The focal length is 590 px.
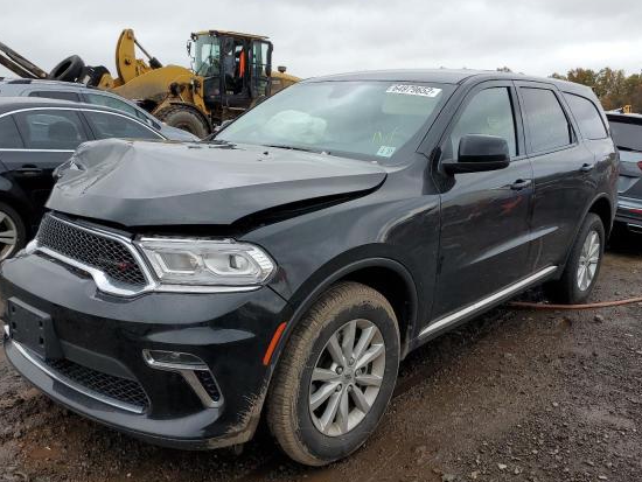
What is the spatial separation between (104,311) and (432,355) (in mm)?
2383

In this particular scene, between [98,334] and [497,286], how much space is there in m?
2.37

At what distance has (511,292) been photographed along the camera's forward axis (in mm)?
3799

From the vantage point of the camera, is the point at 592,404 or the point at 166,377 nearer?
the point at 166,377

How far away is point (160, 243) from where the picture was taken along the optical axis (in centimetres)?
218

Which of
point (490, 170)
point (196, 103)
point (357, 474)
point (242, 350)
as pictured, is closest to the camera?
point (242, 350)

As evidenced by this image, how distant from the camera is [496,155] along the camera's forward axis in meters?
2.94

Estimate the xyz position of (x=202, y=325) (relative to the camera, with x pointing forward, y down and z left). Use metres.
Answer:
(2.08, 0.30, 0.42)

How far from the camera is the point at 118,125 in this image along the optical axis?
20.7ft

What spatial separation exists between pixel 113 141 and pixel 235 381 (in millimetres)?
1302

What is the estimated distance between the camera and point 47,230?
2.68 meters

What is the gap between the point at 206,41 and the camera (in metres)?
15.0

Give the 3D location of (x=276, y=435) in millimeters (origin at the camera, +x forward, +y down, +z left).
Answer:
(2404, 794, 183)

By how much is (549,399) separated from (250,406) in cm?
199

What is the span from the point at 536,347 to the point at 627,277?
2.63 metres

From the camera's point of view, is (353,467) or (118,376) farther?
(353,467)

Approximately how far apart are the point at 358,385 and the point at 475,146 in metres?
1.29

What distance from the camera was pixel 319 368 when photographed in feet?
8.20

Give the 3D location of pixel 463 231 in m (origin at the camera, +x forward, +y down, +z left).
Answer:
(3.10, -0.05, -0.75)

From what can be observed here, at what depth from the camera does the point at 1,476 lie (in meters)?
2.52

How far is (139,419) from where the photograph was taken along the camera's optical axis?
221 centimetres

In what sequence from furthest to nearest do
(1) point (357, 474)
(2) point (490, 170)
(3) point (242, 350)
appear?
(2) point (490, 170)
(1) point (357, 474)
(3) point (242, 350)

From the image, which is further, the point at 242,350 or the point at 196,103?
the point at 196,103
